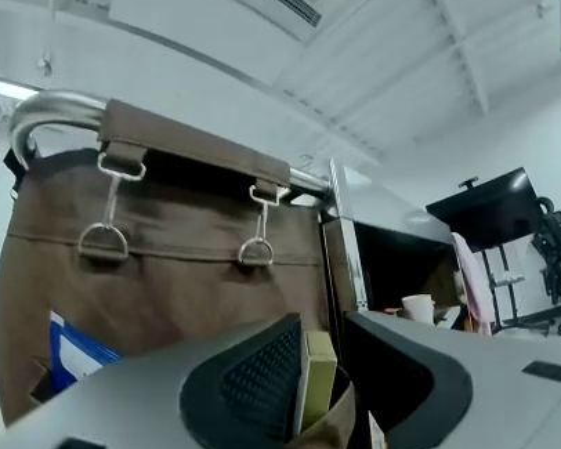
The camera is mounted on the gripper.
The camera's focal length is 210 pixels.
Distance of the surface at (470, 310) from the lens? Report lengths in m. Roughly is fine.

About 0.64 m.

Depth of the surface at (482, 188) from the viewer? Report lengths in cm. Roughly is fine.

About 182 cm.

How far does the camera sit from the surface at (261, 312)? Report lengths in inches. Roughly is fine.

About 7 in.

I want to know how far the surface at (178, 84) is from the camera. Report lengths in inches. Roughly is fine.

About 71 in.

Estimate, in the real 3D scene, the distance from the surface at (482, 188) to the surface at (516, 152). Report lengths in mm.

About 815 mm.

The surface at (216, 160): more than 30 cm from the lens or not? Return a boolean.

False

